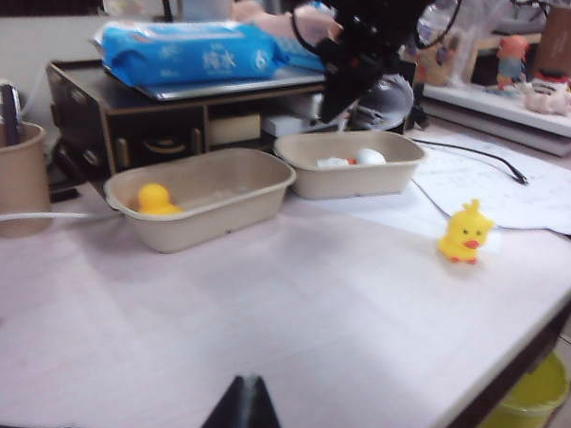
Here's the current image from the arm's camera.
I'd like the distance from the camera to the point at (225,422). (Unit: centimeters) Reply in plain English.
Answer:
Seen from the camera, the point at (225,422) lies at a depth of 8.0 cm.
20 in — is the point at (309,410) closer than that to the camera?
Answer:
Yes
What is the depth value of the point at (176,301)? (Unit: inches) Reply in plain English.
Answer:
Looking through the camera, the point at (176,301) is about 13.6 in away.
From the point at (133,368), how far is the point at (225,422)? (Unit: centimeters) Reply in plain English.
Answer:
The point at (133,368) and the point at (225,422) sit about 23.6 cm from each other.
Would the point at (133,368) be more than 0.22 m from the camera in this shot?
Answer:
Yes
